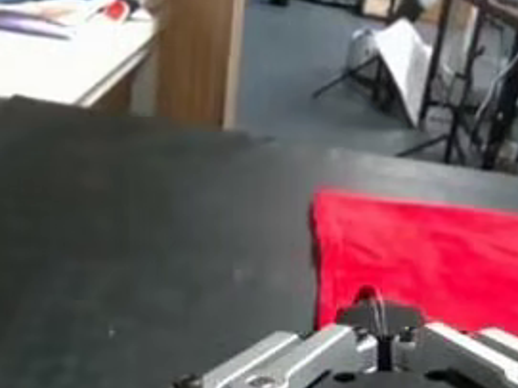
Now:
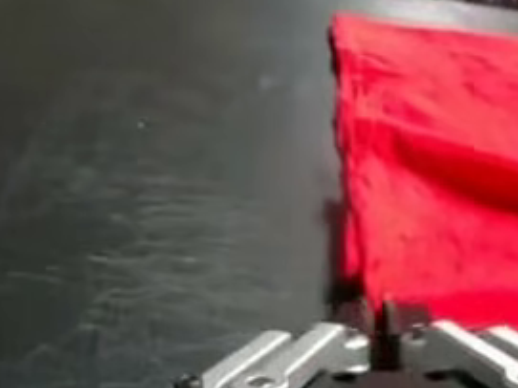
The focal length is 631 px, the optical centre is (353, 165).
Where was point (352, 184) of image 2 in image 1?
out of view
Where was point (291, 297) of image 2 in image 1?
out of view
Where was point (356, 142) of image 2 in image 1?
hidden
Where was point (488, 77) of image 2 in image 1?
[467, 265]
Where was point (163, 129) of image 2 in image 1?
[133, 337]
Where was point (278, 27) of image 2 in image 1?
[258, 201]
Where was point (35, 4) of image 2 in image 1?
[20, 177]
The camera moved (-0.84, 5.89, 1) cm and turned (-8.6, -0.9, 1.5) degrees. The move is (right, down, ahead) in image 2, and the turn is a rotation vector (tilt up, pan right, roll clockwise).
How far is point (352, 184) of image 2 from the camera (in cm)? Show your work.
Match in image 1: out of view, so can't triangulate
Estimated depth ≈ 28.4 cm
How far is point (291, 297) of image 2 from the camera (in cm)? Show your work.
Match in image 1: out of view, so can't triangulate
Estimated depth ≈ 22.8 cm
